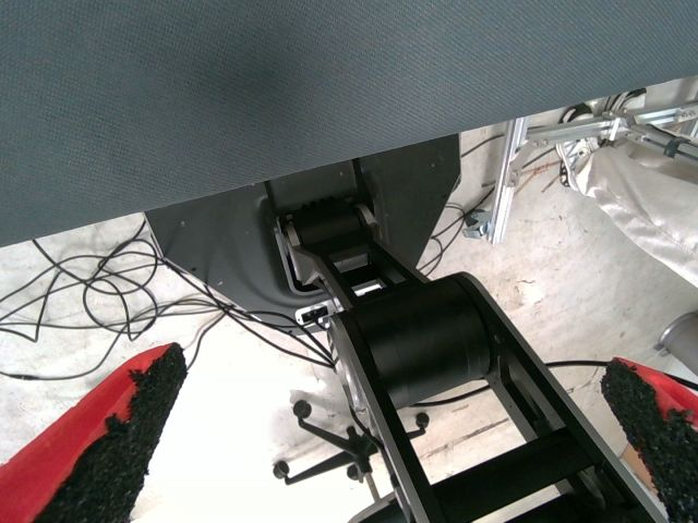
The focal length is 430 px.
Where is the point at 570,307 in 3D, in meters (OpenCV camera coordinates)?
(0.997, 0.195, 1.960)

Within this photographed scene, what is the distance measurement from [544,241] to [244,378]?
48.42 inches

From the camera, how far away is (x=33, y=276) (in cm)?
102.8

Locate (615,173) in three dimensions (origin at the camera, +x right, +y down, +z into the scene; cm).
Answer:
(87.0, -30.9, 141.0)

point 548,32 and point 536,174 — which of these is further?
point 536,174

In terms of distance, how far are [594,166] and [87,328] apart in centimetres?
167.5

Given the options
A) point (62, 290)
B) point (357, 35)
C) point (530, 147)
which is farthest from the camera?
point (530, 147)

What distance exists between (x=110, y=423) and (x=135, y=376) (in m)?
0.011

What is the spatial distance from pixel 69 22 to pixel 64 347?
133.2 cm

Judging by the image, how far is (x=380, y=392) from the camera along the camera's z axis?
40.3 centimetres

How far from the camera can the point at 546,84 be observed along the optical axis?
0.503ft

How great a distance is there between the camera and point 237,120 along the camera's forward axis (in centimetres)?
12.4

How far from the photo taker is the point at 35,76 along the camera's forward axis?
102 millimetres

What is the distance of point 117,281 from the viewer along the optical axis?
111.1cm

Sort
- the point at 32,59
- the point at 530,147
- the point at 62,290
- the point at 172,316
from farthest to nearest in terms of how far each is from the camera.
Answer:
the point at 530,147, the point at 172,316, the point at 62,290, the point at 32,59

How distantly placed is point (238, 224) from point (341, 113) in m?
0.709

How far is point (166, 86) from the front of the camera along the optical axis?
11.2cm

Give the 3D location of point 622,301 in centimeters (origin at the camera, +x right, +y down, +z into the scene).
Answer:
(131.9, 17.6, 208.5)

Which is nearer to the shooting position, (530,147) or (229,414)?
(530,147)

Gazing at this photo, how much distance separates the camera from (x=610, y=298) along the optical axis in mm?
2036

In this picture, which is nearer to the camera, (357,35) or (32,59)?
(32,59)

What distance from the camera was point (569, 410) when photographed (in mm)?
368
